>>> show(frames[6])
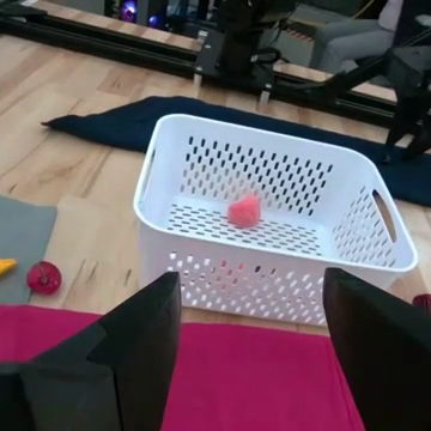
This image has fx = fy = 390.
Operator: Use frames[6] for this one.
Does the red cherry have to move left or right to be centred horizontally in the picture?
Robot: right
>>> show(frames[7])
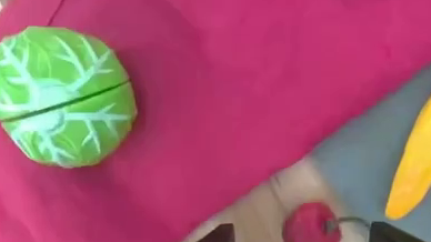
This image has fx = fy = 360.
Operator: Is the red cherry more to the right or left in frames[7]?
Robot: right
